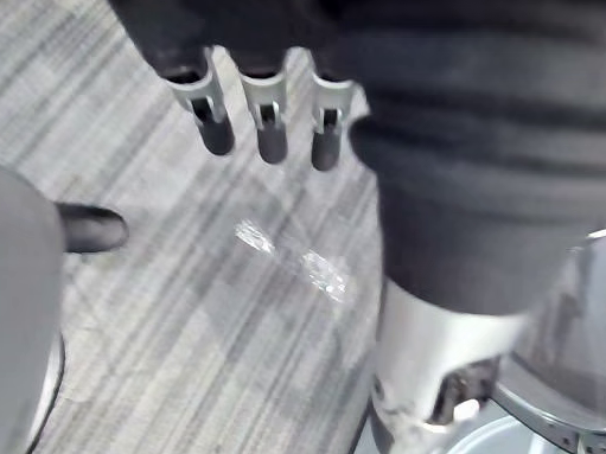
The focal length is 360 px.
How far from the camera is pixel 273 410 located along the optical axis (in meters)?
0.610

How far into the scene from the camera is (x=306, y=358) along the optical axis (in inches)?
25.43

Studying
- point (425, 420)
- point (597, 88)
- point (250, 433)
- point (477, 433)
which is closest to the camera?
point (597, 88)

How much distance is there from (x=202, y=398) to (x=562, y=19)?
0.625 m

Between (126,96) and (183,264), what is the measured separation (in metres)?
0.272

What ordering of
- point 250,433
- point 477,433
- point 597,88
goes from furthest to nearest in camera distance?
point 250,433 → point 477,433 → point 597,88

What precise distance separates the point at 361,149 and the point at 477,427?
1.812 ft

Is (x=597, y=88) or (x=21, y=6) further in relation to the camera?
(x=21, y=6)

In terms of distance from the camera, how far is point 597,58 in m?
0.060

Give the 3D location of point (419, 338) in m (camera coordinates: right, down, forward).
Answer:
(0.024, 0.023, 0.073)

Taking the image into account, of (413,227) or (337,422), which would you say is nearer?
(413,227)

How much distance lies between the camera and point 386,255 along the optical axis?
0.245 ft

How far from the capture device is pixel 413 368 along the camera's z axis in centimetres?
7.8

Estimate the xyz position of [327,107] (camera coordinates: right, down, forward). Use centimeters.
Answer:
(1.2, -5.9, 17.9)

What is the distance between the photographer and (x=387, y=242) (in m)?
0.072

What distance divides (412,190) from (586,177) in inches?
1.55

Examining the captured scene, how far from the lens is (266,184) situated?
0.643 metres

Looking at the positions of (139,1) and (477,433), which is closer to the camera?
(139,1)

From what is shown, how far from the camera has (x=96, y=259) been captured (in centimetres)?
52.5

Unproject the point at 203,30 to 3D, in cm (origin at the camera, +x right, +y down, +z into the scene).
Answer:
(-1.8, -3.6, 6.7)

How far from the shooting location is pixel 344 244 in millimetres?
705

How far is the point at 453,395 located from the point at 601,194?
2.05 inches

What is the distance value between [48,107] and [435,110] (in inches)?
24.56
